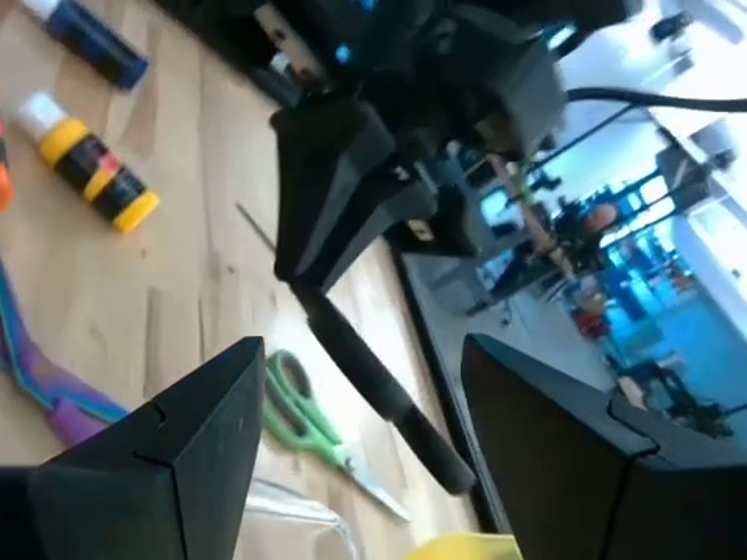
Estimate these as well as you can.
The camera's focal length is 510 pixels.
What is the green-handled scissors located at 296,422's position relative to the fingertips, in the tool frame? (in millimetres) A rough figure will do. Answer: left 36 / down 182 / forward 226
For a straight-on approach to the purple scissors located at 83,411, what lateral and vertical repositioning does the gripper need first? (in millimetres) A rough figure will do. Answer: left 137 / down 100
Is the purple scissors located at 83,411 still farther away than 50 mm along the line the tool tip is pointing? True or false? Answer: true
